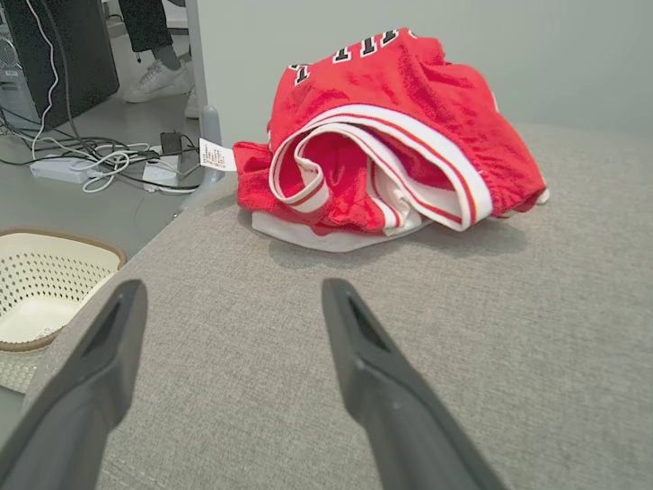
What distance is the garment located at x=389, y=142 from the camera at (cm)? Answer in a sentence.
The camera sees the garment located at x=389, y=142 at a depth of 27.3 cm.

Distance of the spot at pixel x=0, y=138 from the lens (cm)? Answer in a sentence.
The depth of the spot at pixel x=0, y=138 is 125.7 cm.

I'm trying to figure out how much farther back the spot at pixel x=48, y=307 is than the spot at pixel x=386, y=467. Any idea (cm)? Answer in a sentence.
Compared with the spot at pixel x=386, y=467, the spot at pixel x=48, y=307 is farther from the lens by 61.3 cm.

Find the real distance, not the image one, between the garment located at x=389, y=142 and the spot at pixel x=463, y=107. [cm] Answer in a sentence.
The estimated distance from the spot at pixel x=463, y=107 to the garment located at x=389, y=142 is 4.7 cm.

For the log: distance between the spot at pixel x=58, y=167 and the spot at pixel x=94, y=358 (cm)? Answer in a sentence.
Measured point to point, the spot at pixel x=58, y=167 and the spot at pixel x=94, y=358 are 123.9 cm apart.

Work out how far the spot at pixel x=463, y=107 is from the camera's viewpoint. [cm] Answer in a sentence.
The estimated depth of the spot at pixel x=463, y=107 from the camera is 27.5 cm.

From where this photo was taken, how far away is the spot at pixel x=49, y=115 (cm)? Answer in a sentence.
In camera coordinates, the spot at pixel x=49, y=115 has a depth of 126.9 cm.

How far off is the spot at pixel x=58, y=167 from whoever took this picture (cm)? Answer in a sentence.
The camera is separated from the spot at pixel x=58, y=167 by 108.6 cm.

